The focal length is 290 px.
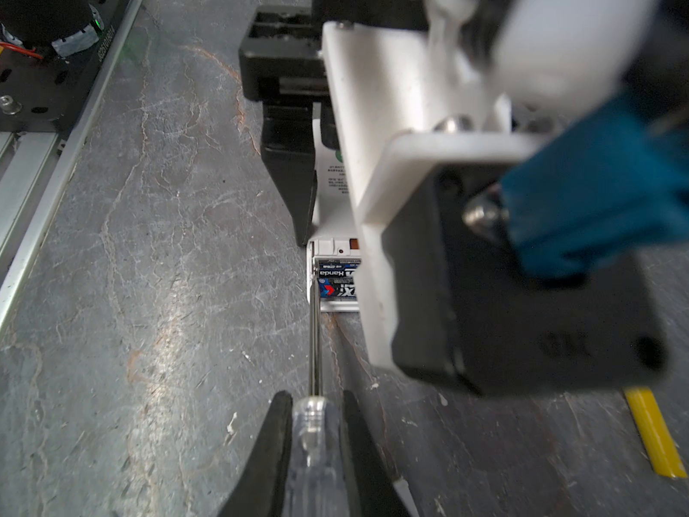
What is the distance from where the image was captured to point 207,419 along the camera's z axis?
0.434ft

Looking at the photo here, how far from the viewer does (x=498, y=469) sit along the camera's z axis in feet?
0.478

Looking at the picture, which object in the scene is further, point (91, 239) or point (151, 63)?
point (151, 63)

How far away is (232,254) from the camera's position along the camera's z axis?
0.168 meters

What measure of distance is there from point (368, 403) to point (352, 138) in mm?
121

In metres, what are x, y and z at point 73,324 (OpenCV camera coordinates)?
(-0.141, 0.032, 0.138)

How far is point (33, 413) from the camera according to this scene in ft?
0.397

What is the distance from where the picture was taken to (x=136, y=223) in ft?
0.545

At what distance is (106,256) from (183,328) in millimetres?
64

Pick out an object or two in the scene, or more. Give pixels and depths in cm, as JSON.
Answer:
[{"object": "screwdriver", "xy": [313, 447], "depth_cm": 7.1}]

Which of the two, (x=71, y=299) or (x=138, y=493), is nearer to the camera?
(x=138, y=493)

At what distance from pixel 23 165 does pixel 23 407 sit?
150mm

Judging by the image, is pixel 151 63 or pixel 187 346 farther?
pixel 151 63

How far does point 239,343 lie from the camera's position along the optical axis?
14.8 cm

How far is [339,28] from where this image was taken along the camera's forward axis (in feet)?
0.263

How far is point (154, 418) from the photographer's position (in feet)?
0.422

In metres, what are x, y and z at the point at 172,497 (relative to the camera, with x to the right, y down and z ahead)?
(-0.073, 0.094, 0.119)

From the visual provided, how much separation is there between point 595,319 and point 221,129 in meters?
0.231
